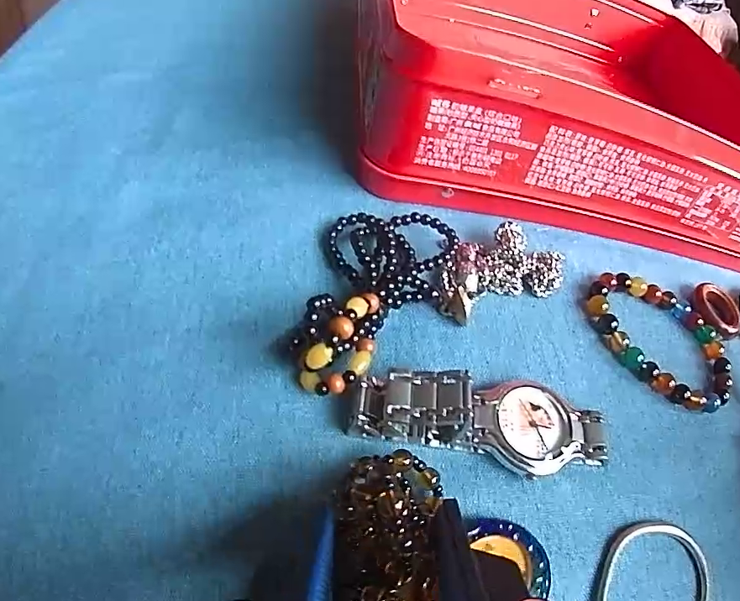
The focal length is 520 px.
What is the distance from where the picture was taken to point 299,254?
0.571ft

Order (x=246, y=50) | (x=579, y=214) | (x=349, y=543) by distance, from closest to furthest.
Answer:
(x=349, y=543) → (x=579, y=214) → (x=246, y=50)

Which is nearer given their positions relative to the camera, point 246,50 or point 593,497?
point 593,497

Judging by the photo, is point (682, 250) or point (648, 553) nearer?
point (648, 553)

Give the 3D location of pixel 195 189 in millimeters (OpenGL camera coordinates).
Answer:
(-66, 44, -187)

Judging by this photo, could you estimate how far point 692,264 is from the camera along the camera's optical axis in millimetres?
218

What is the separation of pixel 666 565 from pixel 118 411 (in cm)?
17.2

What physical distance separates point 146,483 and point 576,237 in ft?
0.610

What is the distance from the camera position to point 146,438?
12.6 centimetres

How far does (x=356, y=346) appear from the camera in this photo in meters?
0.145

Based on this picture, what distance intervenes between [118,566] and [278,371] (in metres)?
0.070

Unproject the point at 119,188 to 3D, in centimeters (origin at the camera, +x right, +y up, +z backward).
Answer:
(-9.7, 4.7, -18.2)

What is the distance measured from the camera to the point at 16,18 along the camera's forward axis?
1.565 meters

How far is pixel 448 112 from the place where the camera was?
0.544 ft

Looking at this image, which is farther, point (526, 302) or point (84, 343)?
point (526, 302)

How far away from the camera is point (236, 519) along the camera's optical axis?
11.8cm

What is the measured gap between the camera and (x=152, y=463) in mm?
122

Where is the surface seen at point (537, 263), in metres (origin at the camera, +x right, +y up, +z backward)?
(0.061, 0.015, -0.183)

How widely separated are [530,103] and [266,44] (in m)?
0.177

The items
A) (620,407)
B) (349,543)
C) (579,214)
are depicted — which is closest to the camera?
(349,543)

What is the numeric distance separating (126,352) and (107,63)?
0.198 meters

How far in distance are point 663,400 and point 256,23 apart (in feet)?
0.994

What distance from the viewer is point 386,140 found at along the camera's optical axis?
179mm
